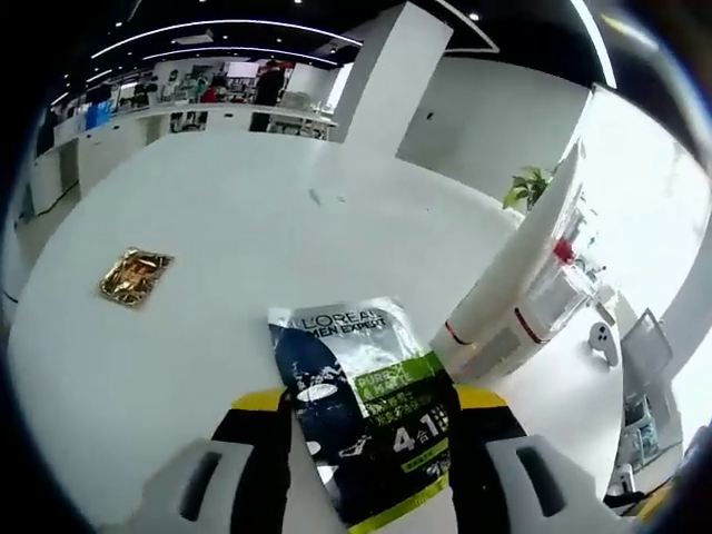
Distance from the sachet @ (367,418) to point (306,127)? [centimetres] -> About 375.0 centimetres.
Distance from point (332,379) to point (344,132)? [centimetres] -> About 252.4 centimetres.
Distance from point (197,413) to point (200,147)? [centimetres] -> About 57.0 centimetres.
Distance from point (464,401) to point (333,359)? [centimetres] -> About 8.6 centimetres.
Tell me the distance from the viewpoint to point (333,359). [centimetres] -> About 14.6 centimetres.
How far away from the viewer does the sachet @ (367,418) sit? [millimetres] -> About 122 millimetres.
